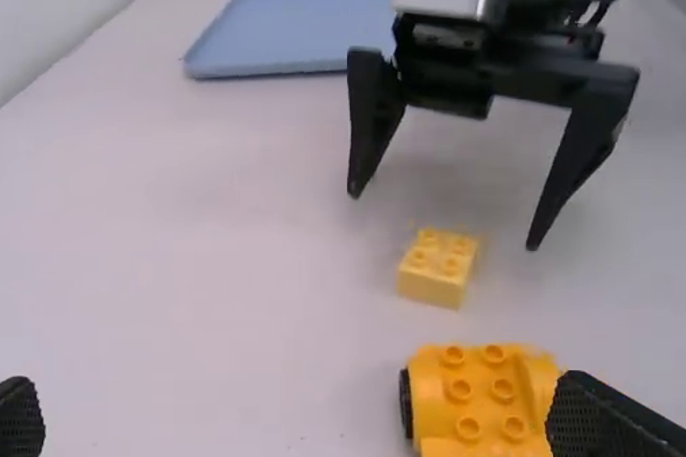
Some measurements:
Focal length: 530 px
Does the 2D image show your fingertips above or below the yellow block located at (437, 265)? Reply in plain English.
The fingertips appear below the yellow block located at (437, 265) in the 2D image.
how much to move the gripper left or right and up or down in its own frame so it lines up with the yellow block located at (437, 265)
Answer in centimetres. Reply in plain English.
To center the yellow block located at (437, 265) on the tool axis, the gripper moves 7.2 centimetres right and 6.9 centimetres down.
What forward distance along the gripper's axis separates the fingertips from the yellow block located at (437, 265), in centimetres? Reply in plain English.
In the pointing direction, the distance still to close between the jaws and the yellow block located at (437, 265) is 15.8 centimetres.
